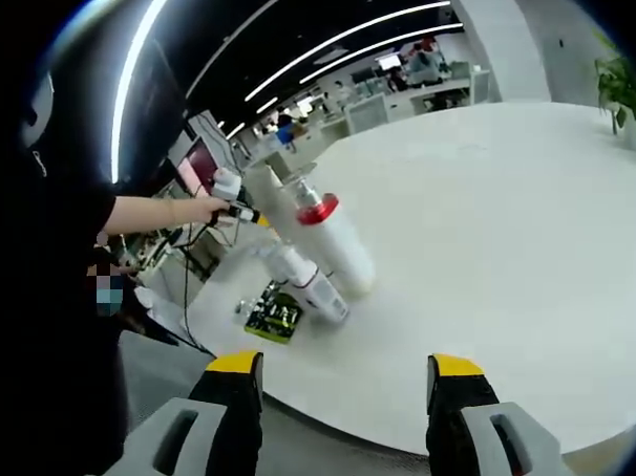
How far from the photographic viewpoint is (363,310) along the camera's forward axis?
25.0cm

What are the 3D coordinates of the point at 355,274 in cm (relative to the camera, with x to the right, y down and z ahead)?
(4.2, 4.1, 24.5)

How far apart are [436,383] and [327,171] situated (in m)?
0.78

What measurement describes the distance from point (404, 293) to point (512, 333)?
0.14 m

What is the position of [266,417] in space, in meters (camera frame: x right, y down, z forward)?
(-0.074, 0.231, 0.212)

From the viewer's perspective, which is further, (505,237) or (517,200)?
(517,200)

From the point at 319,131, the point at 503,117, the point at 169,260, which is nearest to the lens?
the point at 503,117

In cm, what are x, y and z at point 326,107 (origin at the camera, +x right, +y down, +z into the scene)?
(15.5, -328.2, 486.5)

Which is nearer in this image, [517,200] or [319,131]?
[517,200]

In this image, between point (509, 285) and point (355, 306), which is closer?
point (509, 285)

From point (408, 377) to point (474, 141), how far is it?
0.58 meters

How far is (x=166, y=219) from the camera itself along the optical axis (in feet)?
1.35

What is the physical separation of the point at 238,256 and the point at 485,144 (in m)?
0.73

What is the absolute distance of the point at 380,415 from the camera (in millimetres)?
143

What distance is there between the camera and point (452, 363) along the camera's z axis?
0.249ft

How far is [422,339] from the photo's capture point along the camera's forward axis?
0.18 meters

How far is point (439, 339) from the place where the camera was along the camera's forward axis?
17.2 cm

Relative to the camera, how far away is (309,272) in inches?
8.23

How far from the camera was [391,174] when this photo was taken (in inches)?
19.68

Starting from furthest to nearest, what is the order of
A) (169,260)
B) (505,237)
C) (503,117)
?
(169,260) > (503,117) > (505,237)

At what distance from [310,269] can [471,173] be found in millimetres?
364

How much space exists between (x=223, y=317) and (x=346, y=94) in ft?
18.77

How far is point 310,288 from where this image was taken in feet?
0.69
